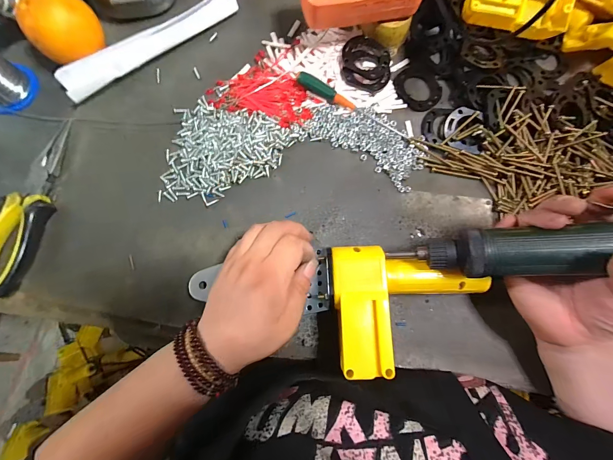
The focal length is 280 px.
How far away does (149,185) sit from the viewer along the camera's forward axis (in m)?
0.311

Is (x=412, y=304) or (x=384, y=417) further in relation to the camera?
(x=412, y=304)

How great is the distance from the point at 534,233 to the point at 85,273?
41.6 cm

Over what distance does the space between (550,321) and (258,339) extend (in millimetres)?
247

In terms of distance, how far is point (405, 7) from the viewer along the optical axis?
0.304 m

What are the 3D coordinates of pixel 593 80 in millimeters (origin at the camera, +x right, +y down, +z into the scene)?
(361, -187, 353)

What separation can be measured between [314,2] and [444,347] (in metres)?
0.377

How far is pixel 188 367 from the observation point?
21.1 cm

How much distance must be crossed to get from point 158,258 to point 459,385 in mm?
314

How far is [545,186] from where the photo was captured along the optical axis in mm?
312

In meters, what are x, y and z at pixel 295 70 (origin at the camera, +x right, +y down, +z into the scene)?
(-0.013, -0.193, 0.340)

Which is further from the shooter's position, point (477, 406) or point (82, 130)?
point (82, 130)

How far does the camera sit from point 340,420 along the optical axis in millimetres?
222

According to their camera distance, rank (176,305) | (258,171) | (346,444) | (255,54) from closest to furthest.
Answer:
(346,444)
(176,305)
(258,171)
(255,54)

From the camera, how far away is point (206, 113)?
1.084 feet

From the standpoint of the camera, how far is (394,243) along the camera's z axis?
30.4cm

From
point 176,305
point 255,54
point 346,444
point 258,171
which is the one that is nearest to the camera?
point 346,444

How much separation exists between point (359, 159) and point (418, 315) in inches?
7.25

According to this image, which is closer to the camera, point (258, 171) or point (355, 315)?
point (355, 315)

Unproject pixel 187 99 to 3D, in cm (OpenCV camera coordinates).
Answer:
(-14.1, -15.5, 33.3)

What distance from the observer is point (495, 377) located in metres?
0.283

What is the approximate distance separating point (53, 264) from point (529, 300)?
1.509 feet

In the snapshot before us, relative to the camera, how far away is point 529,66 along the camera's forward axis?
35.6 centimetres
